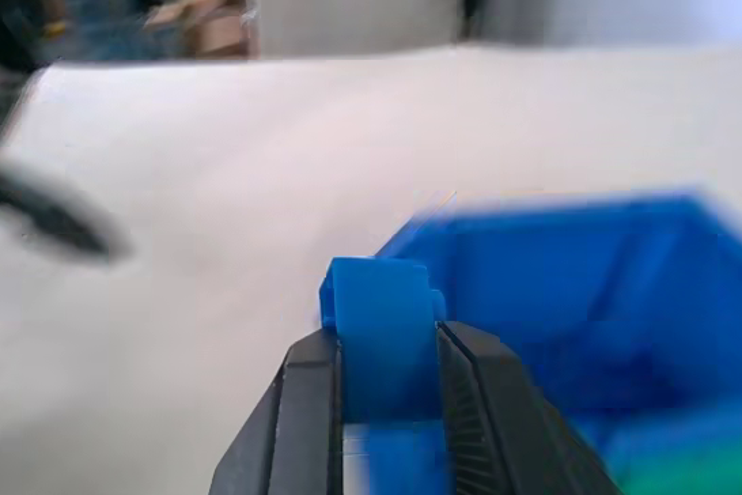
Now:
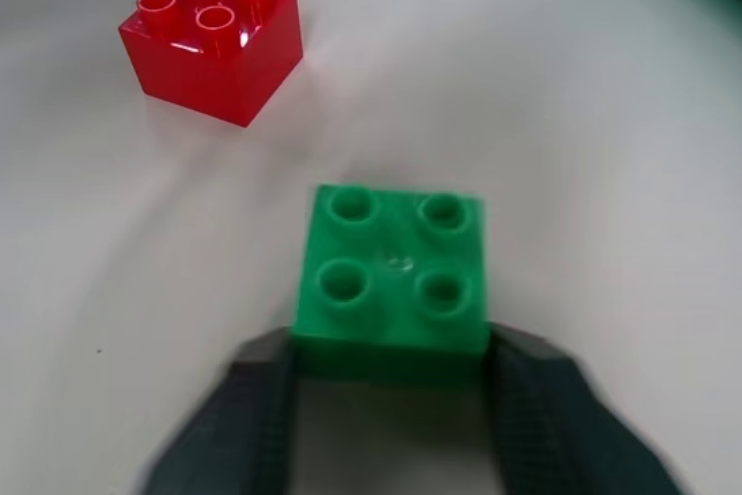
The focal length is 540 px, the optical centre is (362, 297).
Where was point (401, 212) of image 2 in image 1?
moved
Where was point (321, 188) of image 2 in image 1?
moved
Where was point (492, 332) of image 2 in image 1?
on the gripper
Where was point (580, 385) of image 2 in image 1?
on the gripper
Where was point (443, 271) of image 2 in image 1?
moved
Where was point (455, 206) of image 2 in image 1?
moved
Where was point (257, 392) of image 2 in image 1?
on the gripper
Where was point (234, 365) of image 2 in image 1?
on the gripper
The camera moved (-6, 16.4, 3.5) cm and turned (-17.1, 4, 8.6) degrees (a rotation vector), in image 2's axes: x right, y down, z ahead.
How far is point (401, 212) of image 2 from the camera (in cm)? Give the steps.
Same point in image 1: it moved, so can't triangulate
Depth ≈ 9.2 cm
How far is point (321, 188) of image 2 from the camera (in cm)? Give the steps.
Same point in image 1: it moved, so can't triangulate
Depth ≈ 9.4 cm
